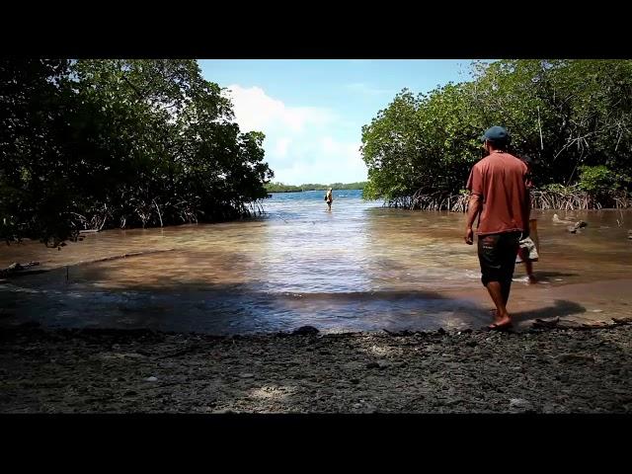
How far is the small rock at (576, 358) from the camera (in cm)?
391.0
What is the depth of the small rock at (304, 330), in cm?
516.4
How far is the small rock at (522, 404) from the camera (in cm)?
305.9
